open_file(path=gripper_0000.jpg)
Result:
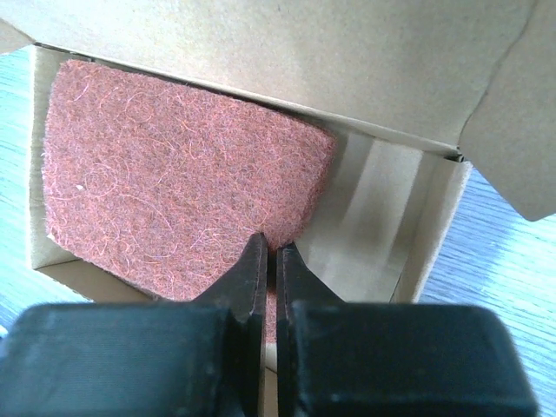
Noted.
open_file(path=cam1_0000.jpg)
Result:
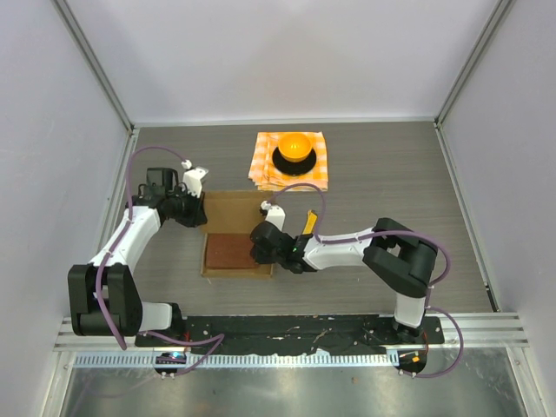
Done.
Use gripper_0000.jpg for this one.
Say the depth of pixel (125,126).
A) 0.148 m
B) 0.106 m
A
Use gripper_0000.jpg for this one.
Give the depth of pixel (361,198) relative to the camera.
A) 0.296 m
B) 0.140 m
B
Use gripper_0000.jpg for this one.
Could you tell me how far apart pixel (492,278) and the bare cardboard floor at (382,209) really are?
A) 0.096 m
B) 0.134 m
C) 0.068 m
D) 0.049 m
D
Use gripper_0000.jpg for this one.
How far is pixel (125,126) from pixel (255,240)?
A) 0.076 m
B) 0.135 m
A
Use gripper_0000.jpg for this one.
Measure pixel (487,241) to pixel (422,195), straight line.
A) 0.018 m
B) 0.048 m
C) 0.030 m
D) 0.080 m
C
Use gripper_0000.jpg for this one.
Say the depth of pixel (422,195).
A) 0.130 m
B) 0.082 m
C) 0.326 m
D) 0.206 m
A
